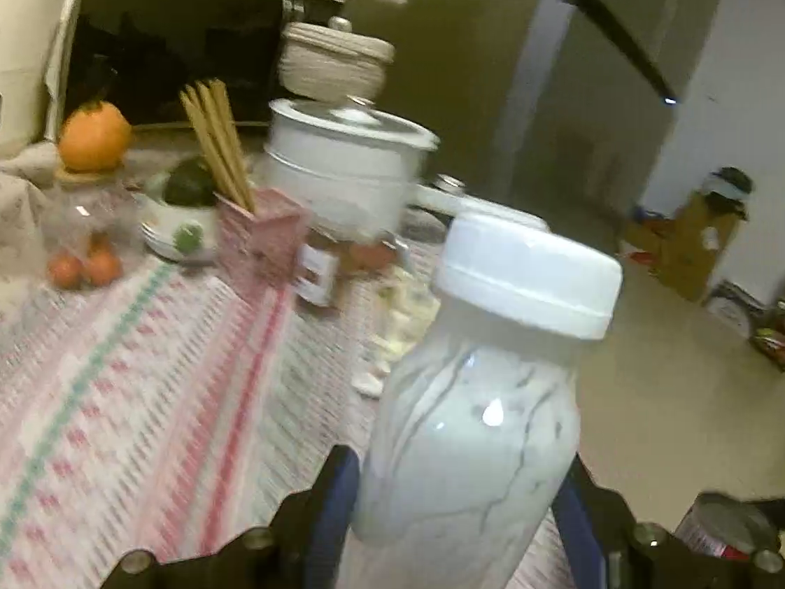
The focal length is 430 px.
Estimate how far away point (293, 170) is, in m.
0.47
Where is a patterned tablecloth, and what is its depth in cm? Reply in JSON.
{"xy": [85, 439], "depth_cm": 22.0}
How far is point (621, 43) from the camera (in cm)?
63.7
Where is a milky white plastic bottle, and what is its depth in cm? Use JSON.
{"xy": [469, 467], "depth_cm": 8.0}
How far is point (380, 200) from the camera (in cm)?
51.9
